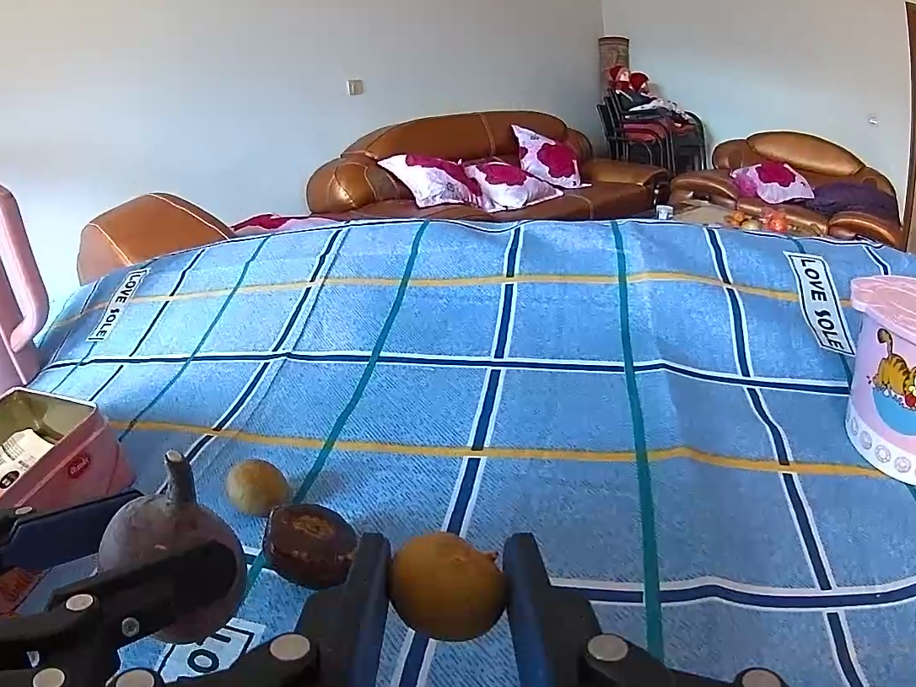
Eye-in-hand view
Q1. From this vantage point, how far off is the brownish-yellow round fruit at [447, 589]? Measure in centimeters.
A1. 10.4

Q2. Which lies at a shorter distance from the camera: the brown fruit at [162, 524] or the blue checked cloth?
A2. brown fruit

Q3. Grasp planning: width of the brownish-yellow round fruit at [447, 589]? Measure in centimeters.
A3. 2.6

